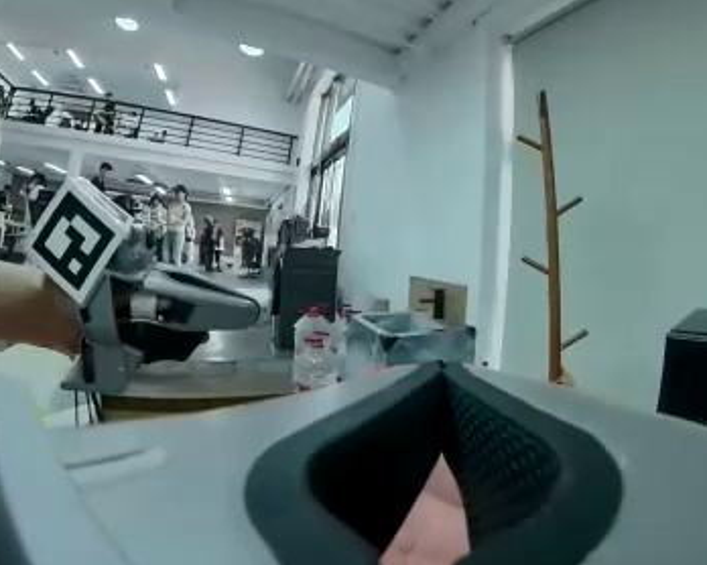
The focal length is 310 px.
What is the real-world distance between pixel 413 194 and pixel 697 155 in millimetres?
1685

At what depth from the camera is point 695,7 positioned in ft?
1.254

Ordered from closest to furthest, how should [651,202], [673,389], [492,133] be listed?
[673,389]
[651,202]
[492,133]

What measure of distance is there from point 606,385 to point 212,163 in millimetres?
5343

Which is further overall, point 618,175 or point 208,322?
point 618,175

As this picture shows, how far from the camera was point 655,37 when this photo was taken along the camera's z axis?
0.585 m

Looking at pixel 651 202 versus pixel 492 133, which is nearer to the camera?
pixel 651 202

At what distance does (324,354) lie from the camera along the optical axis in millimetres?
1898

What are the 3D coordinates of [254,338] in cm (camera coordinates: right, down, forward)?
(-90.5, 51.8, 292.0)

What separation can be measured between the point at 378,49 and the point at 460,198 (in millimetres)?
1666

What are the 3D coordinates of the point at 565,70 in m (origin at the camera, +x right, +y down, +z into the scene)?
(1.014, -1.043, 1.032)

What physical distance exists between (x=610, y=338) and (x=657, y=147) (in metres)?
0.800

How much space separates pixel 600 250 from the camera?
0.991 metres

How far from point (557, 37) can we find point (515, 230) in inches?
43.94

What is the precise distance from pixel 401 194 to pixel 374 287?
2.689 feet

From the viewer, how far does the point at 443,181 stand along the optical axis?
5.675 ft

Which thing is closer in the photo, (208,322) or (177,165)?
(208,322)

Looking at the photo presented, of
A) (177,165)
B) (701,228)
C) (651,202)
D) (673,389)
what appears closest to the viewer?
(673,389)

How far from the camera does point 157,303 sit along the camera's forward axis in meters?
0.237

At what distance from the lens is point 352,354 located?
168.3 cm

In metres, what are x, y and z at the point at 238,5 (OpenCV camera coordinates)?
(-0.996, -1.945, 1.733)

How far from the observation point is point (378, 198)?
2.571 metres

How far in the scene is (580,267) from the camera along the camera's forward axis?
1.086 metres
